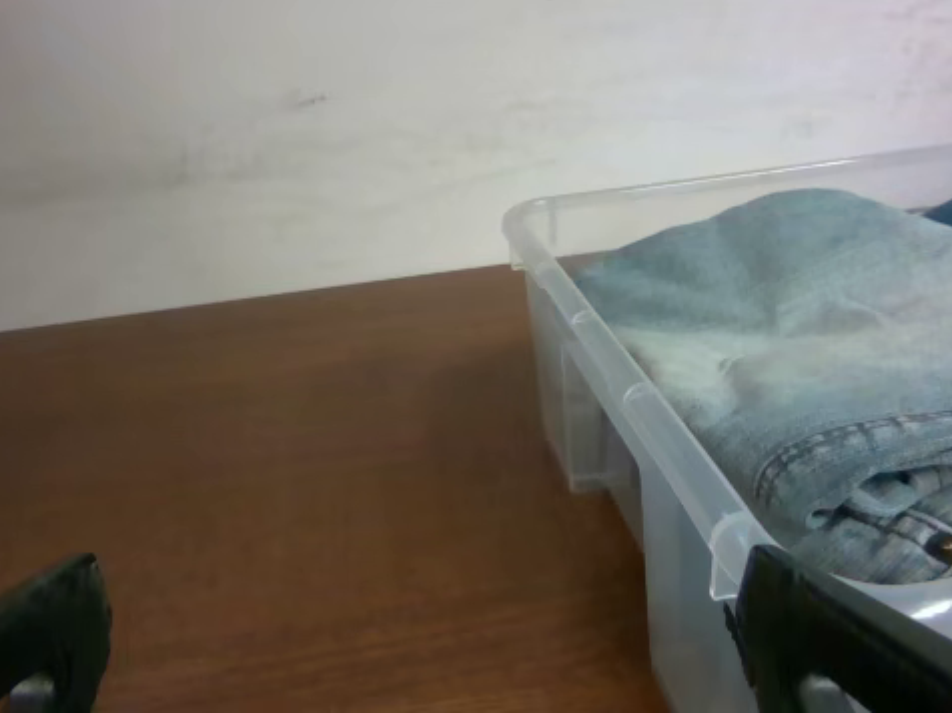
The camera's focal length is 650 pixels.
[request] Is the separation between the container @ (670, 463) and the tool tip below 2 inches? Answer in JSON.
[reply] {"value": false}
